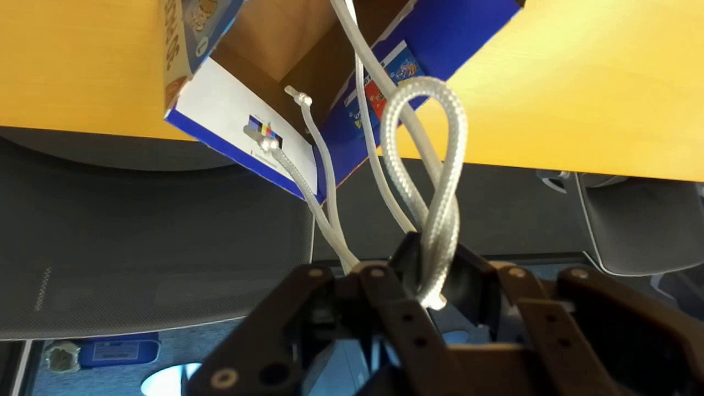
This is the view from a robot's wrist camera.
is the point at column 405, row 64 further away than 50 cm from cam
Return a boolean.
false
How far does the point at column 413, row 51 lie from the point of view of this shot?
approximately 33.9 cm
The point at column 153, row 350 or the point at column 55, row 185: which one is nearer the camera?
the point at column 55, row 185
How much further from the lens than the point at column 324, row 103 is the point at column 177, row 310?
approximately 11.1 cm
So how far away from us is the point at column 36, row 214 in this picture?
approximately 53.0 cm
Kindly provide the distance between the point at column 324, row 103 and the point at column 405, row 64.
approximately 11.0 cm
